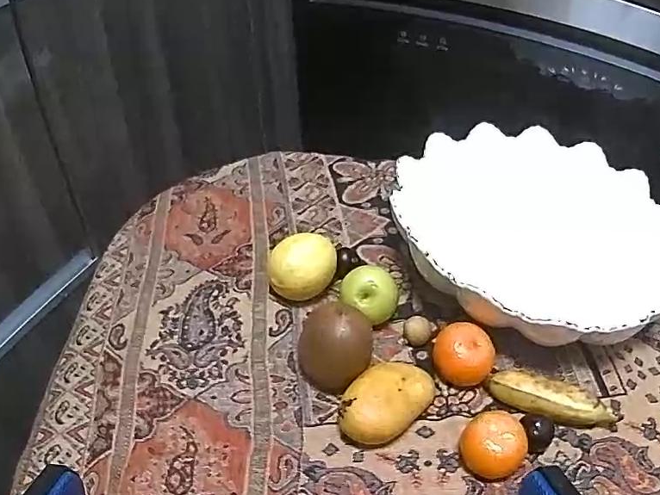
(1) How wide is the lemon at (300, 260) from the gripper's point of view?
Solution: Around 5.5 cm, I'd say.
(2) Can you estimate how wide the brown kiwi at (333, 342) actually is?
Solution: Just about 5.1 cm.
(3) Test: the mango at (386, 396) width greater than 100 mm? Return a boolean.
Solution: false
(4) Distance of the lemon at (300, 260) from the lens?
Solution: I'd estimate 42.3 cm.
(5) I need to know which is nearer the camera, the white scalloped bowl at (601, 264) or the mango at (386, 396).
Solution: The nearer one is the mango.
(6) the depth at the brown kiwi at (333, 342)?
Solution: About 35.7 cm from the camera.
